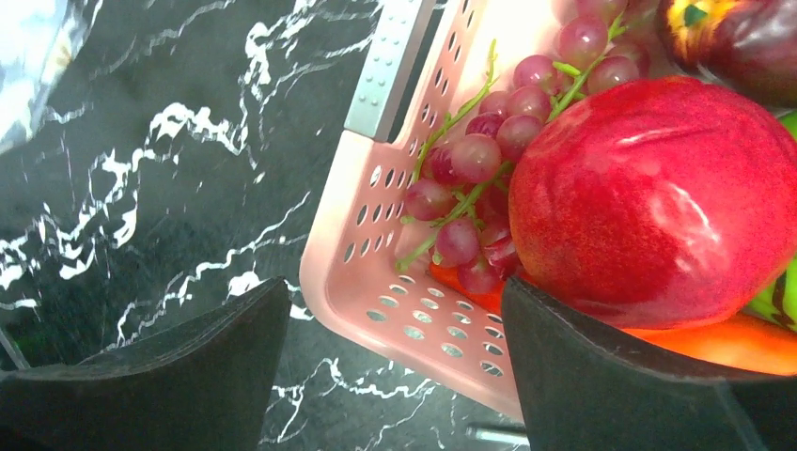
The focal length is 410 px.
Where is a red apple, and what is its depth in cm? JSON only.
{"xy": [659, 197], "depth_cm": 9.6}
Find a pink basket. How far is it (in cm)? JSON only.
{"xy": [376, 273], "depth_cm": 17.7}
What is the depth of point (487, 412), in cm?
21.5
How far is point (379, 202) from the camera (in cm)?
15.2
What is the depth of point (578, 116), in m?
0.114
